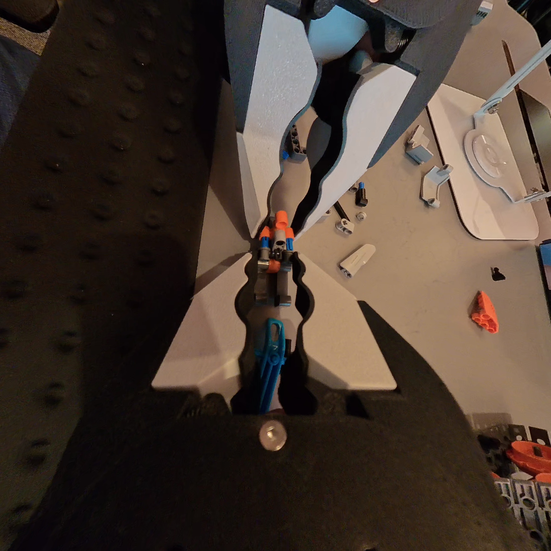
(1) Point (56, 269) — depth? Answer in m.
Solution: Depth: 0.109 meters.
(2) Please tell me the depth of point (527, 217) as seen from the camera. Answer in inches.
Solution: About 12.6 inches from the camera.
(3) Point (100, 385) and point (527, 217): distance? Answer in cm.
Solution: roughly 49.5 centimeters
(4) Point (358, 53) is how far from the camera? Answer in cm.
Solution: Around 10.8 centimeters.
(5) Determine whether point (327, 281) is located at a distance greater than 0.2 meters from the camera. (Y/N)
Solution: N
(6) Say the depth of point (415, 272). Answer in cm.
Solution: Close to 22.4 centimeters.
